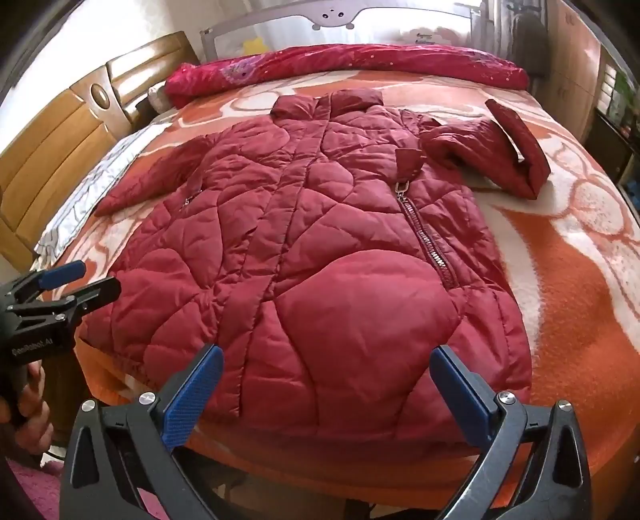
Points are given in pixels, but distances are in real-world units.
For the log: distance between pixel (375, 437) and pixel (247, 310)?
13.3 centimeters

Tell me the distance from the viewpoint to pixel (375, 437).
12.7 centimeters

Determine whether pixel (253, 90) or pixel (246, 411) is closer to the camera.
Pixel (246, 411)

Now find how far pixel (230, 431) is from pixel (284, 359).
11.5 centimeters

Give me the depth of pixel (284, 359).
16.2 centimeters

how much deeper in the frame is pixel (230, 431) than pixel (170, 414)
12.9 centimeters

If you measured straight from pixel (246, 411) to pixel (253, 90) with a ruler, what would you get?
106.3 centimeters

How far away does pixel (247, 310) sit from the point where this was shot?
18.9 centimeters

